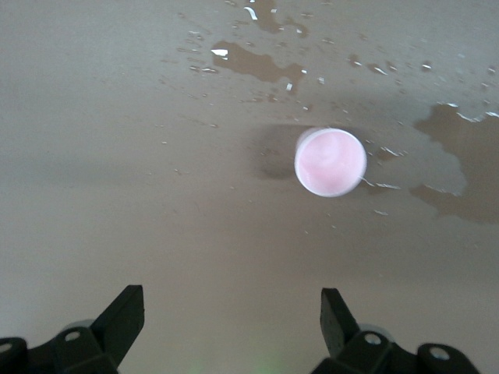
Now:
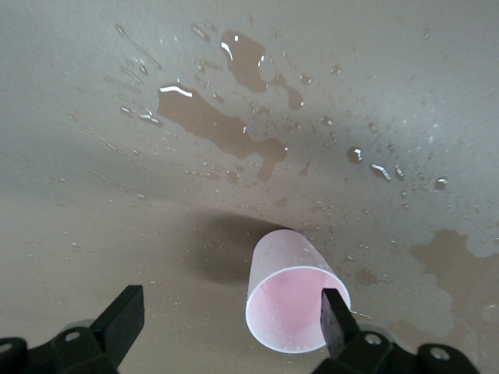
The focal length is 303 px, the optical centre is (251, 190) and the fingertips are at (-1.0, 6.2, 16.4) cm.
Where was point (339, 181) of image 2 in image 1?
[347, 83]
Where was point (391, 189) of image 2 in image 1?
[387, 80]
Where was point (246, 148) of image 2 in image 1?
[276, 74]
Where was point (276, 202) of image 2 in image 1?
[305, 109]
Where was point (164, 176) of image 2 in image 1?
[225, 108]
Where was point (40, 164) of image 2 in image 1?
[148, 118]
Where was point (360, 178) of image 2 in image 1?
[362, 77]
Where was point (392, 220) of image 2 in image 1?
[394, 104]
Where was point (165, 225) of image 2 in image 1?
[232, 143]
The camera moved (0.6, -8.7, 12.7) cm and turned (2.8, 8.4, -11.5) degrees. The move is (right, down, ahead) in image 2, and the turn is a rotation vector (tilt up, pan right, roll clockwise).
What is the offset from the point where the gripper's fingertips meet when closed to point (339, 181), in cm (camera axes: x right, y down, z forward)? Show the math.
In image 1: (347, 83)
Lens distortion: small
Corrected for the turn = (347, 83) rotated by (-2.8, -8.4, 11.5) degrees = (316, 119)
Parallax in y = 119 − 181 = -62 px
Pixels from centre = 119 − 190 = -71 px
Depth = (focal length × move down − pixels from centre × move ahead) ÷ parallax = (303 × (-8.7) − (-71) × 12.7) ÷ (-62) = (-2636.1 − (-901.7)) ÷ (-62) = -1734.4 ÷ (-62) = 28.0 cm
Right of the camera = (x − centre x) × depth ÷ focal length = (339 − 251) × 28.0 ÷ 303 = 8.1 cm
Down from the camera = (y − centre y) × depth ÷ focal length = (181 − 190) × 28.0 ÷ 303 = -0.8 cm
Offset = (right, down, depth) − fingertips = (8.1, -0.8, 28.0) − (-1.0, 6.2, 16.4) = (9.1, -7.0, 11.6) cm
Between the fingers? no
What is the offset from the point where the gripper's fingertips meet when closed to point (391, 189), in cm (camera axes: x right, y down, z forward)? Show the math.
In image 1: (387, 80)
Lens distortion: small
Corrected for the turn = (387, 80) rotated by (-2.8, -8.4, 11.5) degrees = (351, 125)
Parallax in y = 125 − 189 = -64 px
Pixels from centre = 125 − 190 = -65 px
Depth = (focal length × move down − pixels from centre × move ahead) ÷ parallax = (303 × (-8.7) − (-65) × 12.7) ÷ (-64) = (-2636.1 − (-825.5)) ÷ (-64) = -1810.6 ÷ (-64) = 28.3 cm
Right of the camera = (x − centre x) × depth ÷ focal length = (391 − 251) × 28.3 ÷ 303 = 13.1 cm
Down from the camera = (y − centre y) × depth ÷ focal length = (189 − 190) × 28.3 ÷ 303 = -0.1 cm
Offset = (right, down, depth) − fingertips = (13.1, -0.1, 28.3) − (-1.0, 6.2, 16.4) = (14.1, -6.3, 11.9) cm
Between the fingers? no
